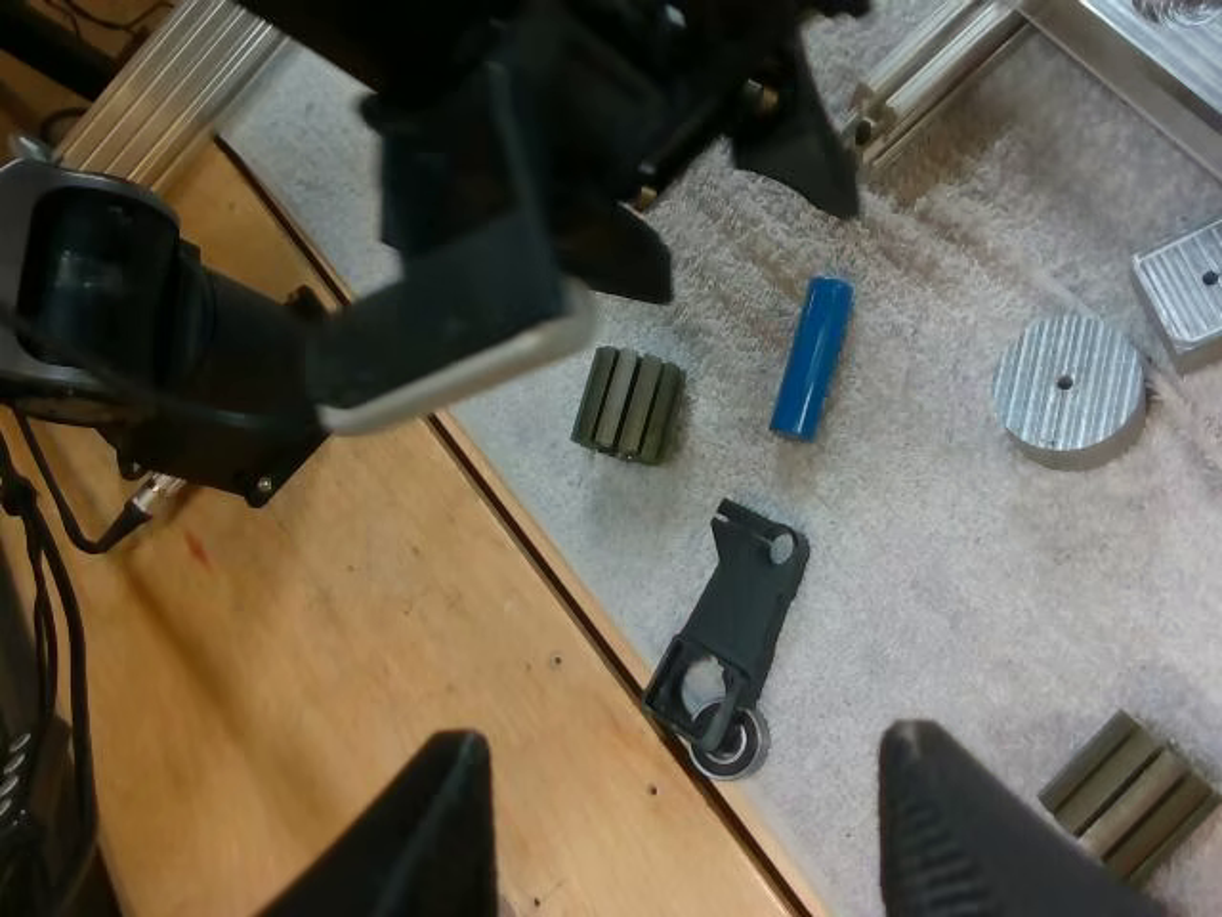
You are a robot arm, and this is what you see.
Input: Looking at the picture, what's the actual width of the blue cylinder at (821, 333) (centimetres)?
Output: 1.8
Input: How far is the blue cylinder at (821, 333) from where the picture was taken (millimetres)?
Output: 464
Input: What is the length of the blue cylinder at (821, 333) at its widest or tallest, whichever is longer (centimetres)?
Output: 6.5
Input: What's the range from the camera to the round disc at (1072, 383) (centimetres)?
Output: 40.5
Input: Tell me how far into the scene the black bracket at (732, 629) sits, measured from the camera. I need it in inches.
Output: 17.9
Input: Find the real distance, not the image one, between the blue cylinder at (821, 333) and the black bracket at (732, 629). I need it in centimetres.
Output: 12.3
